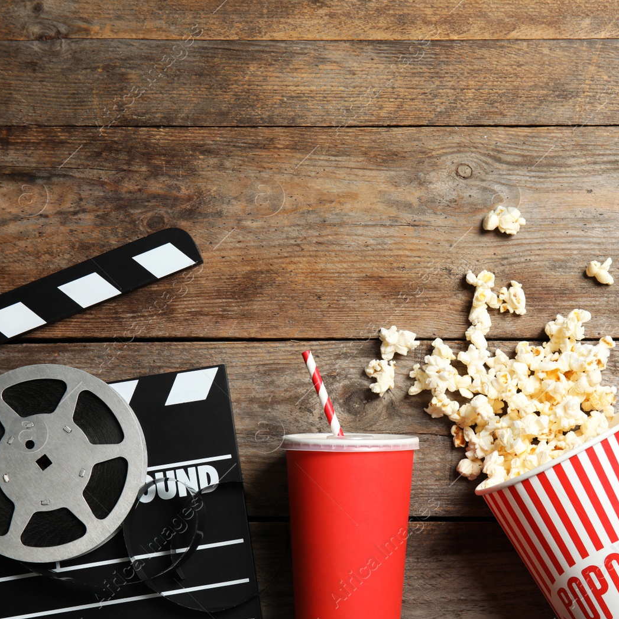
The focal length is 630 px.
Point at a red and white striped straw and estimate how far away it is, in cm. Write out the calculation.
Position in the image: (323, 394)
Opposite edges: (305, 351), (339, 435)
Size in the image = √((339 − 305)² + (435 − 351)²) = 91 px
Real size ≈ 5.4 cm
Depth = focal length × real size / size in the image = 630 × 5.4 / 91 = 37.4 cm
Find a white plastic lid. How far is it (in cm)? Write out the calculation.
Position in the image: (349, 443)
Opposite edges: (281, 441), (418, 443)
Size in the image = √((418 − 281)² + (443 − 441)²) = 137 px
Real size ≈ 7.6 cm
Depth = focal length × real size / size in the image = 630 × 7.6 / 137 = 34.9 cm
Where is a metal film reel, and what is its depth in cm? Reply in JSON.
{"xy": [44, 463], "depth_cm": 39.9}
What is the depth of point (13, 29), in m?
0.450
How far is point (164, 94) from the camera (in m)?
0.447
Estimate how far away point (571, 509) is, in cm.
34.0
